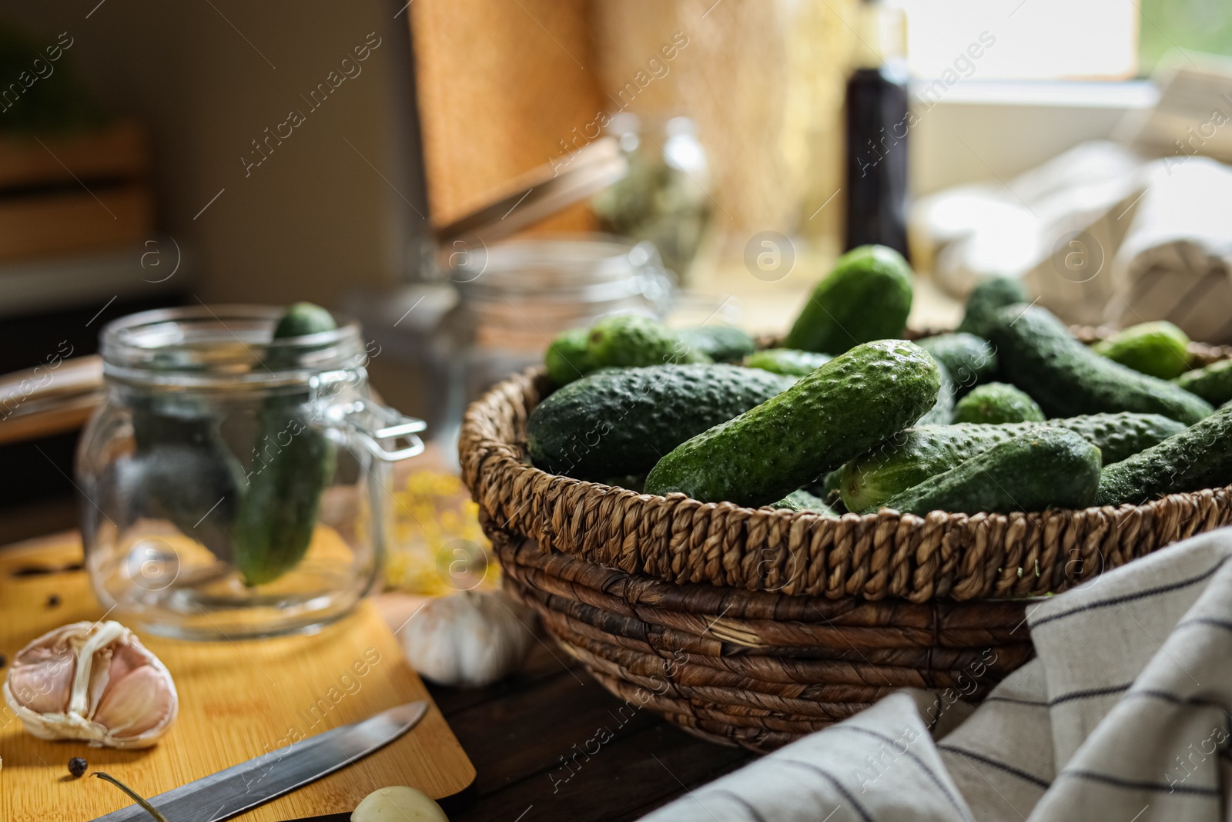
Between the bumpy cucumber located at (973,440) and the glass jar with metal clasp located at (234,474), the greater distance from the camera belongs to the glass jar with metal clasp.
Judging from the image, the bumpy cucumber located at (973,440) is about 4.3 inches long.
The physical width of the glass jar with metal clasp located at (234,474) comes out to 4.6 inches.
